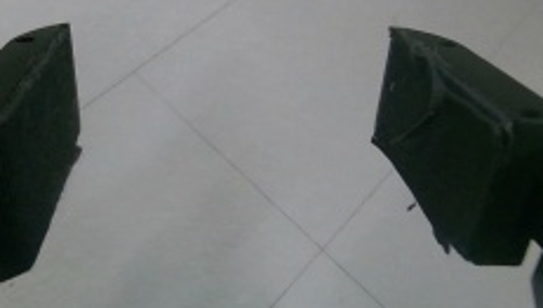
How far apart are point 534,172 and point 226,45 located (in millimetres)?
139

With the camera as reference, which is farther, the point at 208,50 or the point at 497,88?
the point at 208,50

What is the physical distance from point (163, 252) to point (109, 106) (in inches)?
2.23

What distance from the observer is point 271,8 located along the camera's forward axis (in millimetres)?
214

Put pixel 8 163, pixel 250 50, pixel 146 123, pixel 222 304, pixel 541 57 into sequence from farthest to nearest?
pixel 541 57
pixel 250 50
pixel 146 123
pixel 222 304
pixel 8 163

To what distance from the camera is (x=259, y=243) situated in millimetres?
169

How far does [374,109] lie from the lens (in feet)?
0.660

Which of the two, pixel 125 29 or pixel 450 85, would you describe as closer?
pixel 450 85

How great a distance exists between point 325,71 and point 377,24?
3.7cm

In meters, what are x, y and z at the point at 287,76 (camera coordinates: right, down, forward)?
(0.006, -0.030, 0.200)

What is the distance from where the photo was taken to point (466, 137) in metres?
0.087

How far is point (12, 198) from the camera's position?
0.079 m

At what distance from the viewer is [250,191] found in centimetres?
17.6

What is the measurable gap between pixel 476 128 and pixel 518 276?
118mm

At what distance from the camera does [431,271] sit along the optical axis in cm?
17.8

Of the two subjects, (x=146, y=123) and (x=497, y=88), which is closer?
(x=497, y=88)

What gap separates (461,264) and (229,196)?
0.079 m

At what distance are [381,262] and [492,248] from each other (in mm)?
88

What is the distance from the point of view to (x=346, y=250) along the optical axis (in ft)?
0.572

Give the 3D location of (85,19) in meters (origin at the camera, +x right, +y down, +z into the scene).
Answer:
(-0.074, -0.053, 0.192)

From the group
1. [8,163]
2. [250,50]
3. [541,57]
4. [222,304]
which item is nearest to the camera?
[8,163]

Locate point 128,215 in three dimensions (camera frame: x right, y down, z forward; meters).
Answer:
(-0.047, 0.020, 0.163)

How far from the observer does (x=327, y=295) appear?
16.7cm
